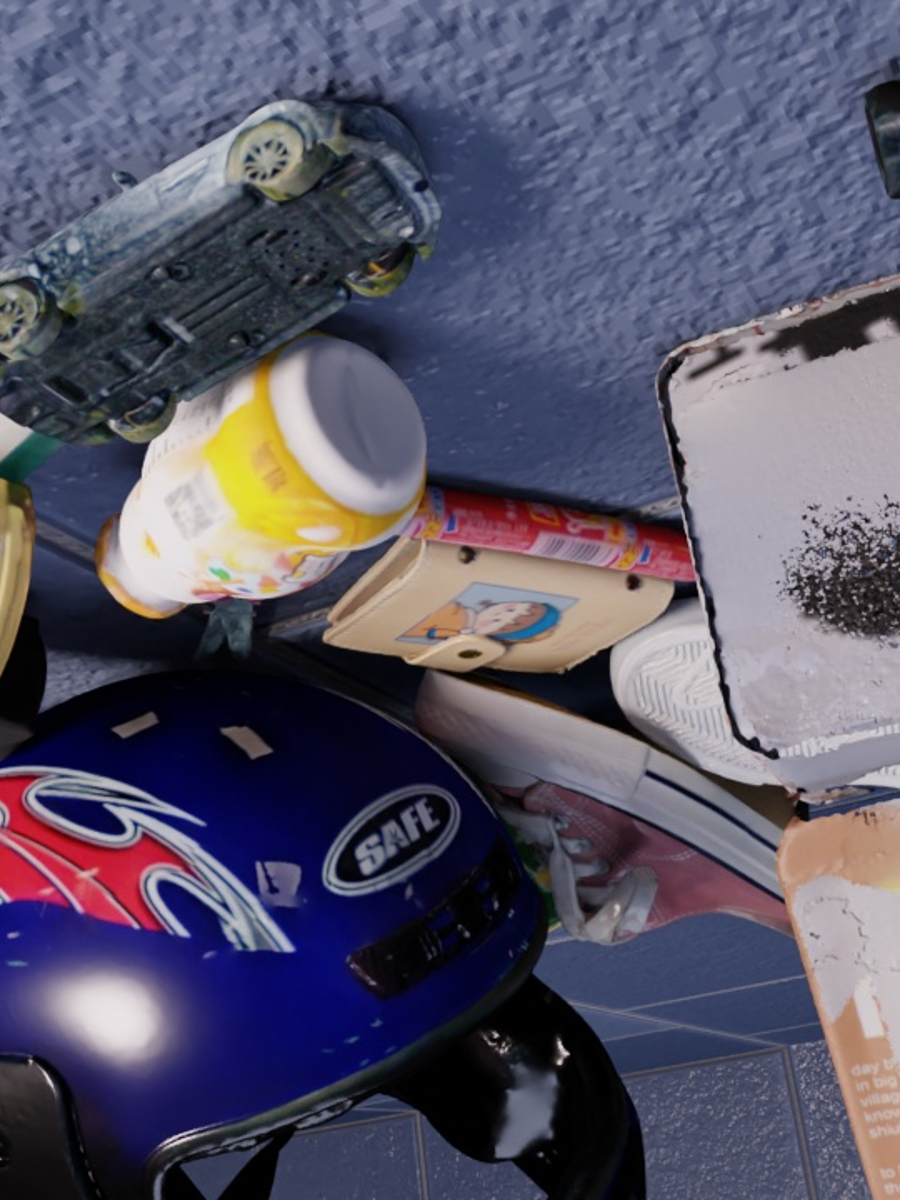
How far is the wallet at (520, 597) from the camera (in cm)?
58.9
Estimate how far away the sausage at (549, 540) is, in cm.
53.2
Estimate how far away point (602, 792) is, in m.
0.63
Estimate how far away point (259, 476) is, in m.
0.40
